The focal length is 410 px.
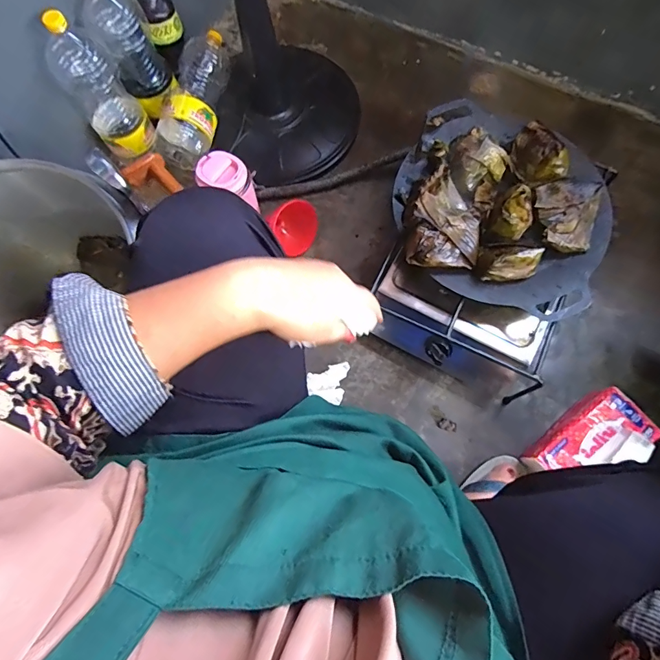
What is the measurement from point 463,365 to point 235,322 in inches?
23.72

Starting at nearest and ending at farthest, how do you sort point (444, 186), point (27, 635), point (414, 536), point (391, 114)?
point (27, 635), point (414, 536), point (444, 186), point (391, 114)

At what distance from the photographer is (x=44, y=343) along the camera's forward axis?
28.0cm

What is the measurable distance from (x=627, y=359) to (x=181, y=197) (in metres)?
0.81

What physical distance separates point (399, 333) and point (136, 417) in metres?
0.50

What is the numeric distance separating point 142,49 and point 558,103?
883mm

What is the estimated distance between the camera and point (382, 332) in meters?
0.75

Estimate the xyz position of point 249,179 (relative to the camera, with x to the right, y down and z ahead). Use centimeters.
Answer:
(-13.9, -26.0, 71.1)

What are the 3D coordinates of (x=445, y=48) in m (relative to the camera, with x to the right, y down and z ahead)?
(0.275, -0.668, 0.970)

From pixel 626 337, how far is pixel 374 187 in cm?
57.2

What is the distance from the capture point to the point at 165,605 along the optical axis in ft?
0.58

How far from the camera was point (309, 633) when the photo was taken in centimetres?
17.9

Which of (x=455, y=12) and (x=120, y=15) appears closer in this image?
(x=120, y=15)

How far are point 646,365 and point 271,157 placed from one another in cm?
84.7

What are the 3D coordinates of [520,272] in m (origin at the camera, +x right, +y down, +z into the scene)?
(0.294, -0.089, 0.629)

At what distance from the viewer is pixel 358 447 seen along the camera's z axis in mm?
399

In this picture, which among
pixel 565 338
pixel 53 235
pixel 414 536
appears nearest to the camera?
pixel 414 536

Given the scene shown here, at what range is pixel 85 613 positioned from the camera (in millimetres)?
162

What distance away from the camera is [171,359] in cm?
30.4

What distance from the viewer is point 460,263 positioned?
63.7cm

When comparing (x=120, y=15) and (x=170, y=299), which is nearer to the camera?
(x=170, y=299)

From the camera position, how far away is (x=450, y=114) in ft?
2.40

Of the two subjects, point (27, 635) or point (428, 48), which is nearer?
point (27, 635)
